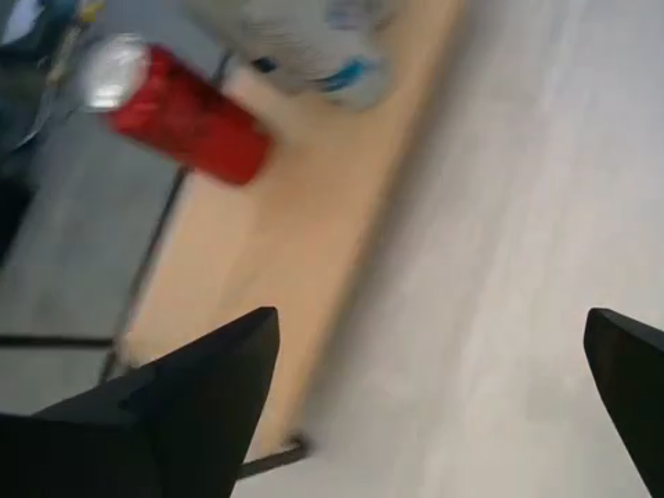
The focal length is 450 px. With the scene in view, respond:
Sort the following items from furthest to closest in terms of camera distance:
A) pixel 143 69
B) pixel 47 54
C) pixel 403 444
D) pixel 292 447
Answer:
pixel 47 54 → pixel 292 447 → pixel 403 444 → pixel 143 69

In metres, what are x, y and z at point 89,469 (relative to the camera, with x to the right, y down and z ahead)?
(-0.027, 0.025, 0.053)

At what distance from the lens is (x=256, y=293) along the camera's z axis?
35.4 centimetres

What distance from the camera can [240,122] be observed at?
347 millimetres

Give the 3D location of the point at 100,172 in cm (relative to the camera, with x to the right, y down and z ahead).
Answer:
(-103.3, -34.4, 211.5)

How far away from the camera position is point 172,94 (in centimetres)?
29.4

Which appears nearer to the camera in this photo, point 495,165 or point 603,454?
point 603,454

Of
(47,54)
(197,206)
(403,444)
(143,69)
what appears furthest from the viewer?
(47,54)

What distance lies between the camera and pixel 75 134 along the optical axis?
232.1cm

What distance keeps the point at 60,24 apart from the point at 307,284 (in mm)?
3014

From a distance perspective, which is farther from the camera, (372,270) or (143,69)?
(372,270)

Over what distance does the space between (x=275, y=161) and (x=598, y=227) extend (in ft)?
0.804

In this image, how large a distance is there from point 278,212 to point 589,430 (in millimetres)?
262

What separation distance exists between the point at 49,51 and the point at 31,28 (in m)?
0.291

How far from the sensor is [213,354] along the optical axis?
8.0 centimetres

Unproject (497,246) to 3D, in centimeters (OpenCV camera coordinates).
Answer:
(11.6, -0.1, 30.5)

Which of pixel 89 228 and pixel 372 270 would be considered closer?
pixel 372 270

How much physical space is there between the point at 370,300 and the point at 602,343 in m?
0.261

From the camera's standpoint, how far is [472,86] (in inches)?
13.48

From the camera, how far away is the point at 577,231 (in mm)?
278

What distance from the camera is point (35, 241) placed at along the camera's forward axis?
7.476 feet

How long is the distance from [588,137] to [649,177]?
0.155 feet

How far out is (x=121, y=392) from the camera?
6.9 cm
